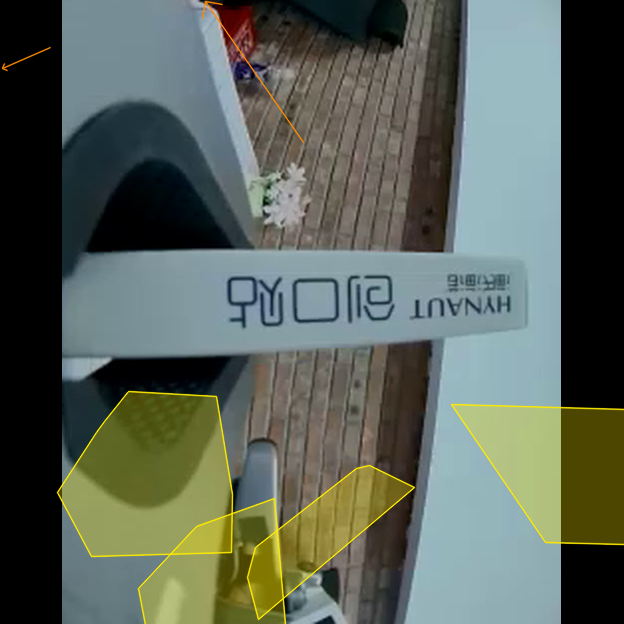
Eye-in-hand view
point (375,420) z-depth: 96.6 centimetres.
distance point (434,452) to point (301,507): 48.8 centimetres.
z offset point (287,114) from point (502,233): 19.1 centimetres.
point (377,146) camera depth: 103.5 centimetres.
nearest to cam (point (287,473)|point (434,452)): Point (434,452).
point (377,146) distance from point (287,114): 37.1 centimetres.
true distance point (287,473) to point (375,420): 33.8 centimetres.
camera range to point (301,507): 94.8 centimetres.
